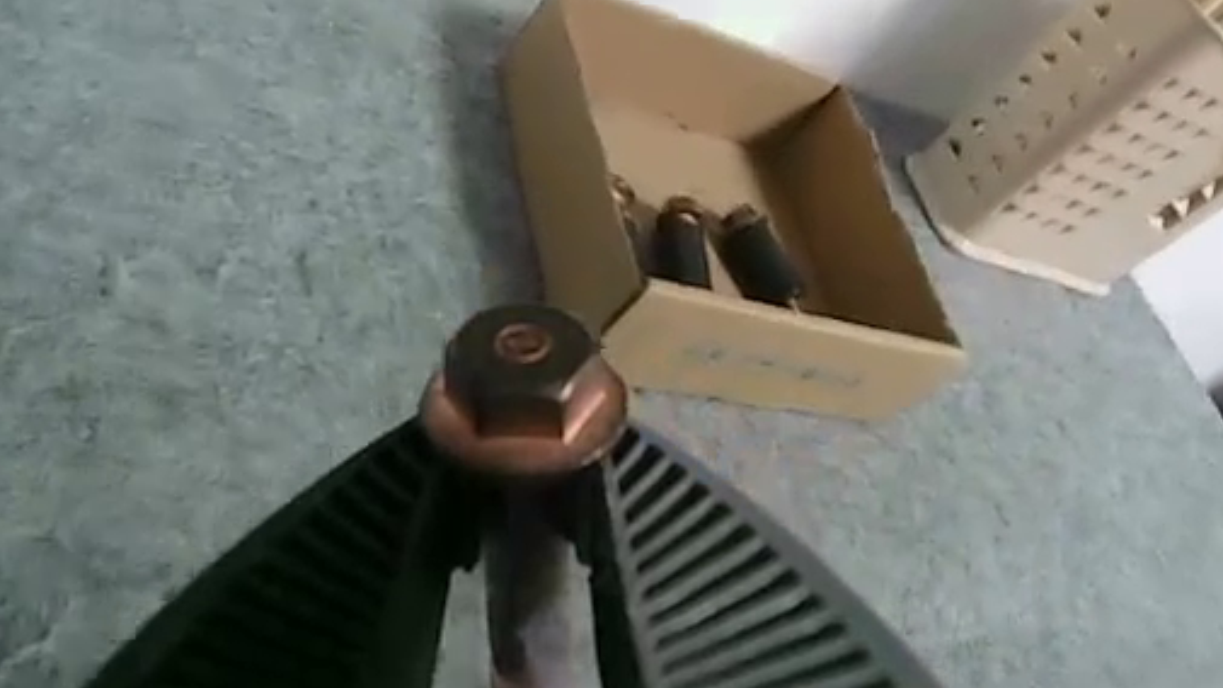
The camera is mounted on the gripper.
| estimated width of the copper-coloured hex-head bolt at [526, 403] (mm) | 22 |
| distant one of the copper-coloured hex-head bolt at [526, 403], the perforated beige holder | perforated beige holder |
